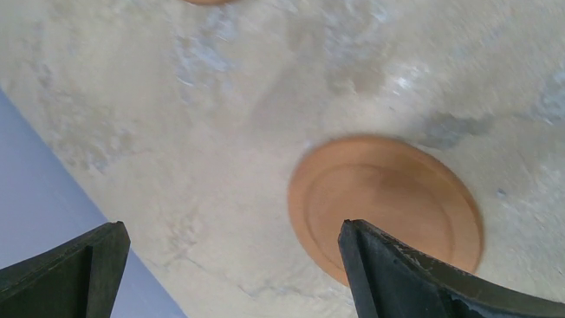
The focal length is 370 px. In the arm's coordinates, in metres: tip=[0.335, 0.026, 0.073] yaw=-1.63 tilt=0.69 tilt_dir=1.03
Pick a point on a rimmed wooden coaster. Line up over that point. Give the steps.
Rimmed wooden coaster: at (370, 179)
Spot straight below the gripper: (302, 172)
Gap right in the picture ≈ 0.033 m
Gap up in the picture ≈ 0.008 m
Picture right, in the arm's axes = (cos(yaw), sin(yaw)) = (cos(-1.63), sin(-1.63)) = (-0.059, -0.998)
Picture up, in the arm's axes = (-sin(yaw), cos(yaw)) = (0.998, -0.059)
Move = gap right × picture right + gap up × picture up = 0.033 × (-0.059, -0.998) + 0.008 × (0.998, -0.059) = (0.006, -0.033) m
Target = tip + move = (0.335, 0.026) + (0.006, -0.033) = (0.341, -0.007) m
Distance to move = √(0.006² + (-0.033)²) = 0.034 m
Lined up before the move (within 0.02 m)? 0.034 ≥ 0.02, so no
